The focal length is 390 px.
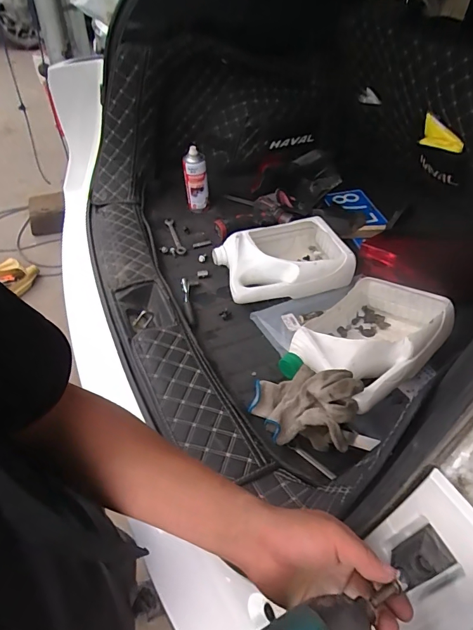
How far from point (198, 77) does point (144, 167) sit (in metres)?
0.305

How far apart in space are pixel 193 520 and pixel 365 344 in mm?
460

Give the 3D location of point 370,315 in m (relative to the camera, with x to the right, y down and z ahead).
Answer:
(0.302, 0.002, 0.883)

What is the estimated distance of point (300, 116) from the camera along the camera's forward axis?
48.84 inches

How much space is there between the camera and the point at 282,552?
316 mm

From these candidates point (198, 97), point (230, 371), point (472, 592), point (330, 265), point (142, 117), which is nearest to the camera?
point (472, 592)

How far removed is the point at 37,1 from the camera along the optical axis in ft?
5.813

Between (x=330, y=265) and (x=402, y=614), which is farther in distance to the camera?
(x=330, y=265)

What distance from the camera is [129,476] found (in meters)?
0.359

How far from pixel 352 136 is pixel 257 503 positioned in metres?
1.141

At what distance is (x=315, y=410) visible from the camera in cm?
64.9

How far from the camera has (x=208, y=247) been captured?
1.056 m

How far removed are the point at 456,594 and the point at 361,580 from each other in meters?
0.071

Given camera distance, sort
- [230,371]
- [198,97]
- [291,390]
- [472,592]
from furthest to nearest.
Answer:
[198,97] > [230,371] > [291,390] > [472,592]

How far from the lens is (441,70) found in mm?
871

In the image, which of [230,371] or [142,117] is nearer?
[230,371]

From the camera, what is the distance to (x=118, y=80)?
0.996 metres

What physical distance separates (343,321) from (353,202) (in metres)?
0.512

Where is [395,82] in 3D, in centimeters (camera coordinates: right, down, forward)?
(40.8, -59.7, 100.9)

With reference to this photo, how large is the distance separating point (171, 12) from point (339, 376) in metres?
1.038

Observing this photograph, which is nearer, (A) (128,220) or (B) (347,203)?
(A) (128,220)

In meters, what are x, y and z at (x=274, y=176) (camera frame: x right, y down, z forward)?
(0.112, -0.410, 1.160)

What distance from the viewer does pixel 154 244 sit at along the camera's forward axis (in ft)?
3.481
